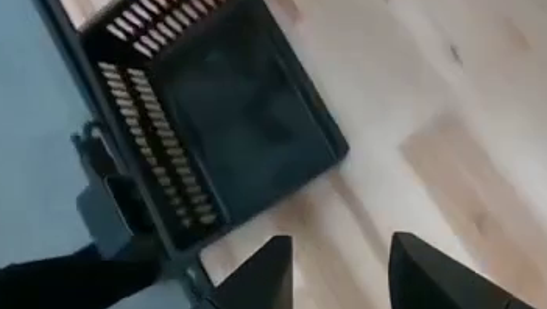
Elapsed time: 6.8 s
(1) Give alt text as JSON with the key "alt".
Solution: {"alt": "A black slatted container on a pale wooden surface, seen from a gripper's camera"}
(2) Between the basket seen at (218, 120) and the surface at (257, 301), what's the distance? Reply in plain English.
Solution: 275 millimetres or so.
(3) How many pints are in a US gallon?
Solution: Eight pints
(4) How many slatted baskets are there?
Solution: Just one
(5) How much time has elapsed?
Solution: The elapsed time is 6.8 seconds.
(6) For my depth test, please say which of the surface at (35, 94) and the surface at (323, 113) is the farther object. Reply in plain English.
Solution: The surface at (35, 94) is deeper.
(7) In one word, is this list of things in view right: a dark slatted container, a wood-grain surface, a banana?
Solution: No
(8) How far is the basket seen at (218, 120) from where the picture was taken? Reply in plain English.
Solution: I'd say 341 millimetres.
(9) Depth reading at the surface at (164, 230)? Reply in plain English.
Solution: Its depth is about 296 millimetres.
